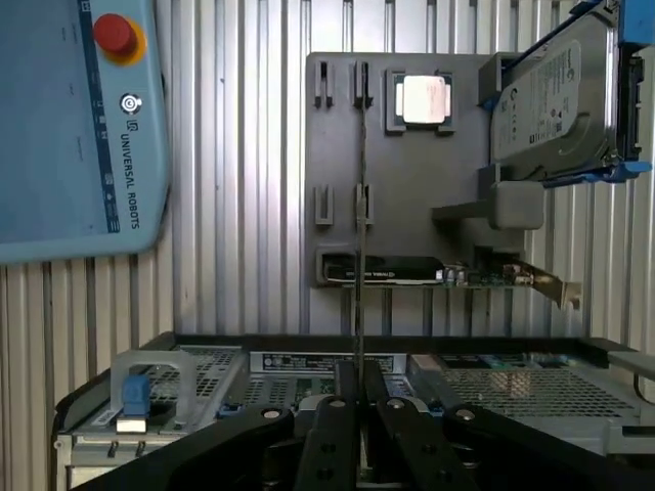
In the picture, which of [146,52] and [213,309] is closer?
[146,52]

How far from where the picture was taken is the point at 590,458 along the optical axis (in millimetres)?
80

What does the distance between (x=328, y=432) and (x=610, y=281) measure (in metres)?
0.412

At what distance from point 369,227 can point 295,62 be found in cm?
16.9

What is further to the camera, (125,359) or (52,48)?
(52,48)

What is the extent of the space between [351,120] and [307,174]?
6.4cm

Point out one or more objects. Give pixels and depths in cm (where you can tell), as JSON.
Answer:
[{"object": "ram", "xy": [360, 256]}, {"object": "square silver processor chip", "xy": [424, 99], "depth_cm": 35.9}, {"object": "green expansion card", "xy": [451, 272], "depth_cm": 31.6}, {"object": "light blue teach pendant", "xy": [72, 123], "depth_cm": 33.5}]

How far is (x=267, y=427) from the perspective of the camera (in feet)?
0.308

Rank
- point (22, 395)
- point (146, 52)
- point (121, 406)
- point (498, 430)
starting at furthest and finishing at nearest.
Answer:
point (22, 395), point (146, 52), point (121, 406), point (498, 430)

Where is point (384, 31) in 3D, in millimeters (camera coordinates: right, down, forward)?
(54, -206, 376)

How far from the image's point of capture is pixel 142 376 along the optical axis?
22.1cm

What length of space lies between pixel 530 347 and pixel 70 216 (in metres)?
0.428

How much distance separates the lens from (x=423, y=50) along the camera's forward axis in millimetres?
378

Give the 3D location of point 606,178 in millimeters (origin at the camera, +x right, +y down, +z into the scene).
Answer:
(166, -43, 237)

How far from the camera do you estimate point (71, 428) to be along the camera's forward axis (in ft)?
0.700

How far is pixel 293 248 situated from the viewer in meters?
0.380

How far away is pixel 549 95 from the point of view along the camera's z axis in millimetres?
285

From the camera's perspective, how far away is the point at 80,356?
0.372 meters
